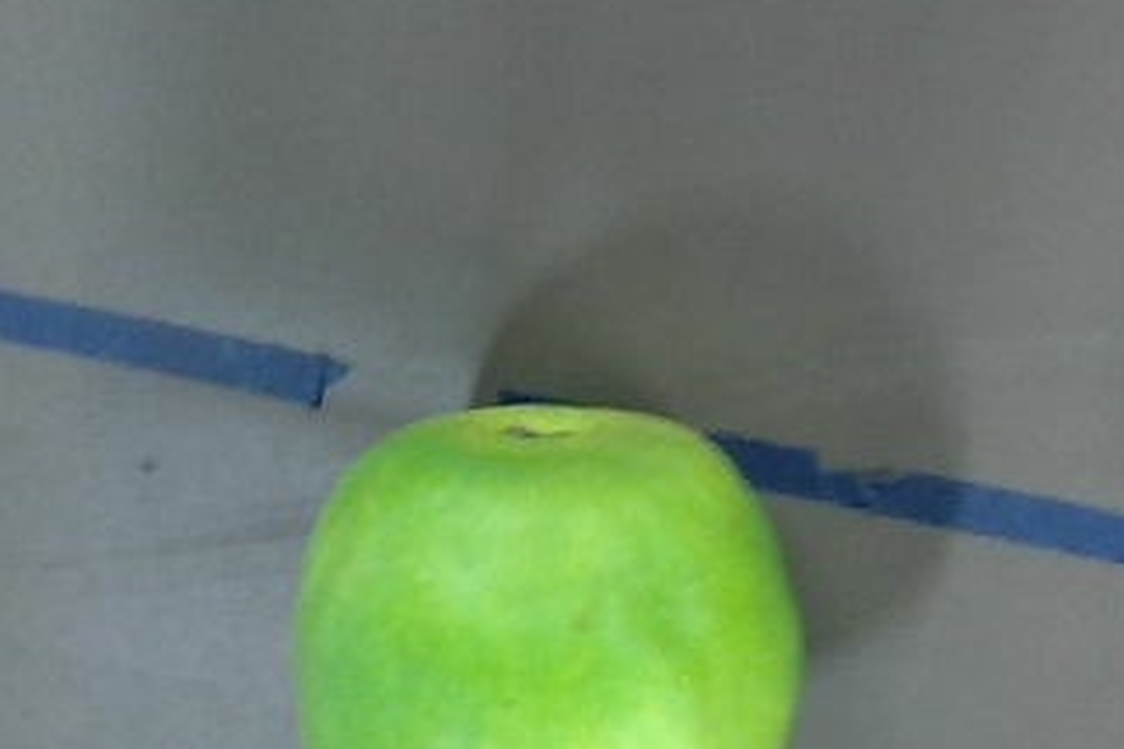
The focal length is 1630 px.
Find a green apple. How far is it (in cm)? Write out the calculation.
Pixel: (547, 628)
Opposite edges: (295, 654), (800, 654)
Size in the image = 800 − 295 = 505 px
Actual size ≈ 7.7 cm
Depth = focal length × actual size / size in the image = 1630 × 7.7 / 505 = 24.9 cm
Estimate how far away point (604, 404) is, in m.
0.295
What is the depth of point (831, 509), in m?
0.295
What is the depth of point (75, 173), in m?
0.292
